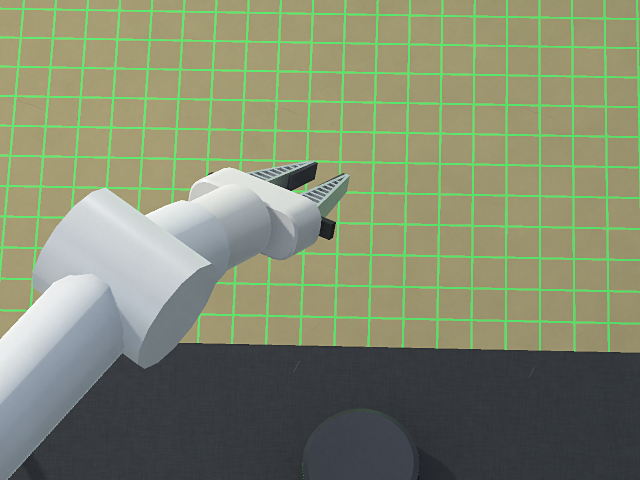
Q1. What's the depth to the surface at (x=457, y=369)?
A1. Approximately 1.85 meters.

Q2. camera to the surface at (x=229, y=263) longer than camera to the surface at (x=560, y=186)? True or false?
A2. False.

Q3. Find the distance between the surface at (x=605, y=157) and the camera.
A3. Approximately 2.83 meters.

